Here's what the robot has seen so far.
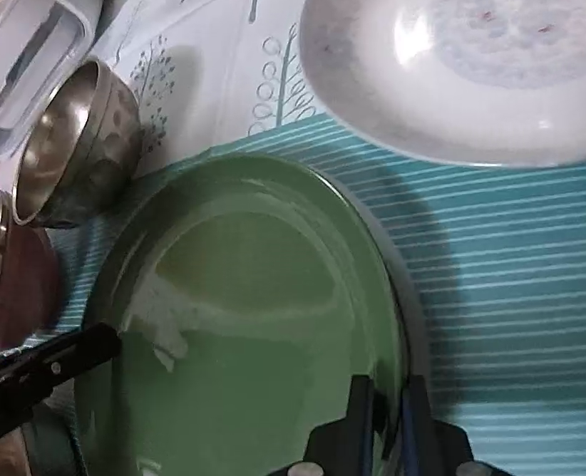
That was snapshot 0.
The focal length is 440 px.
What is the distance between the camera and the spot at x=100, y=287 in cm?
20.0

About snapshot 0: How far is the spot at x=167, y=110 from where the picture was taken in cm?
26.7

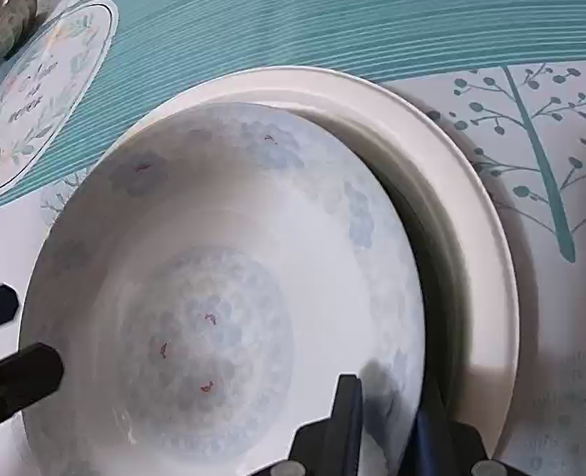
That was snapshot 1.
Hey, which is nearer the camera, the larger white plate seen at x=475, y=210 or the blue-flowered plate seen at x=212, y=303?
larger white plate

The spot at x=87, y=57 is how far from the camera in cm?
30.5

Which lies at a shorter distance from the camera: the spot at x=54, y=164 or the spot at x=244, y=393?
spot at x=244, y=393

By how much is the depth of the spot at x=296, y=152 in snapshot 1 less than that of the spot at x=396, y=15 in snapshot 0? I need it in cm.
2.9

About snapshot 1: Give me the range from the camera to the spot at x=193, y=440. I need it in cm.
15.7

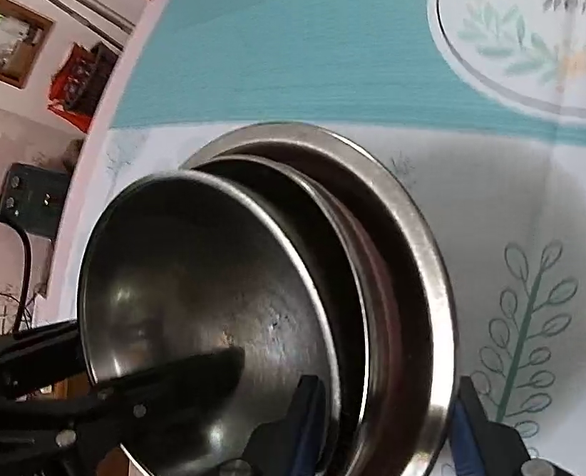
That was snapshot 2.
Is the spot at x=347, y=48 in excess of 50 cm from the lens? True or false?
false

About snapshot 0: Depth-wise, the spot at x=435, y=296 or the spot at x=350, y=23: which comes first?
spot at x=435, y=296

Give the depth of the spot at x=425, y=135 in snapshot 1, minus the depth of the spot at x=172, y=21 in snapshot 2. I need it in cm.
-32.8

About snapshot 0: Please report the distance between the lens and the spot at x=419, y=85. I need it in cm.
16.1

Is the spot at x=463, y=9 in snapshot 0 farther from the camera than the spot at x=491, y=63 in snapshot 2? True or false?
false

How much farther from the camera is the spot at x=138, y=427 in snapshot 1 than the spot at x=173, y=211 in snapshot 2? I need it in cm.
2.3

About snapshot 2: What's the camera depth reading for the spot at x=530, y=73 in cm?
19.0

